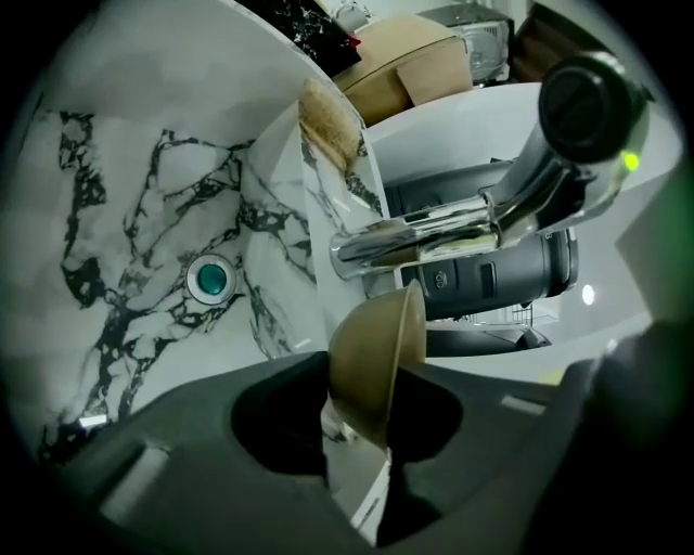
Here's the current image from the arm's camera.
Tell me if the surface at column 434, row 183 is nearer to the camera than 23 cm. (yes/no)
no
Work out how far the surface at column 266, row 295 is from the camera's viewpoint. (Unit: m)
approximately 0.167 m
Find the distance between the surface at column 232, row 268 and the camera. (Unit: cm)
approximately 18.4 cm
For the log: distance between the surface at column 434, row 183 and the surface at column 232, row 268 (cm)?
approximately 62.7 cm
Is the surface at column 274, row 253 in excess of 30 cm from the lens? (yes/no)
no
